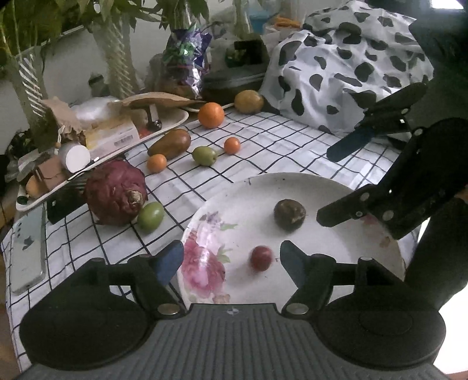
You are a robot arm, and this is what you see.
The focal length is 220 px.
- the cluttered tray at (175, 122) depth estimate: 44.1 cm
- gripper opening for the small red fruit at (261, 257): 2.1 cm
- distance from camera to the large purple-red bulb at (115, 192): 21.0 cm
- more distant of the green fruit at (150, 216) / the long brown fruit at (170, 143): the long brown fruit
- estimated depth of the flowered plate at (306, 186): 23.7 cm
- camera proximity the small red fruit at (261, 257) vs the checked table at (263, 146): the small red fruit
